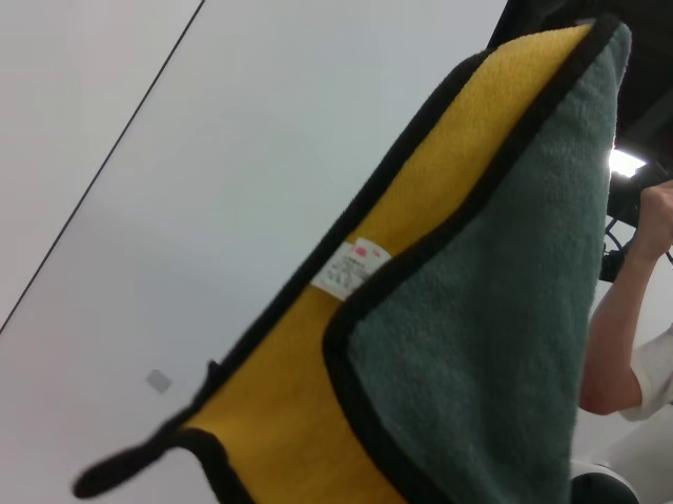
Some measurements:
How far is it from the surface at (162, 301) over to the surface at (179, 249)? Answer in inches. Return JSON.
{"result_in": 2.7}
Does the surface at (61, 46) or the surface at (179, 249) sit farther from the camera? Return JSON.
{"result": "surface at (179, 249)"}
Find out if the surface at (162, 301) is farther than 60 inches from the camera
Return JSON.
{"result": false}
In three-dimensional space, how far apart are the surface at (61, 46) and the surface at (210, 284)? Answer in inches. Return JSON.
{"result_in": 12.8}
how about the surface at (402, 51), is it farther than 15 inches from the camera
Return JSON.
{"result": true}
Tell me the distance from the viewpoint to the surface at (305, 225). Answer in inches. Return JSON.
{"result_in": 33.2}
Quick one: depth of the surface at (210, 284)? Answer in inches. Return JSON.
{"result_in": 31.8}
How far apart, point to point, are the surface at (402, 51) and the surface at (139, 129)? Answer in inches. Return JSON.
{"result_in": 14.9}
